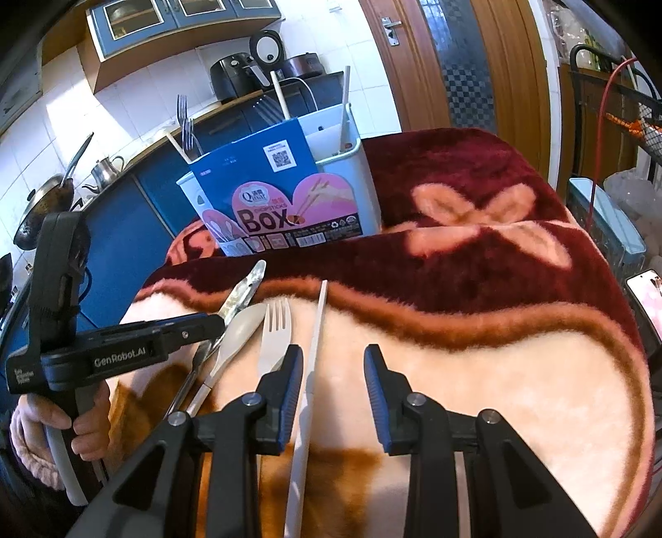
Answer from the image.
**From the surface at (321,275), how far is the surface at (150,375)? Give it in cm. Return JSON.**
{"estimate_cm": 19}

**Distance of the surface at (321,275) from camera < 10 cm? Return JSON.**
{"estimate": false}

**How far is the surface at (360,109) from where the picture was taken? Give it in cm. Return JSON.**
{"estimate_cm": 123}

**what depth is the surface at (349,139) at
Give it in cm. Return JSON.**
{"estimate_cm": 21}

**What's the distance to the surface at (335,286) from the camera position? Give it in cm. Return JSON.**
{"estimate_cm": 19}

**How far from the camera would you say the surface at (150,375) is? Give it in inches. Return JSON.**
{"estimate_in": 8}

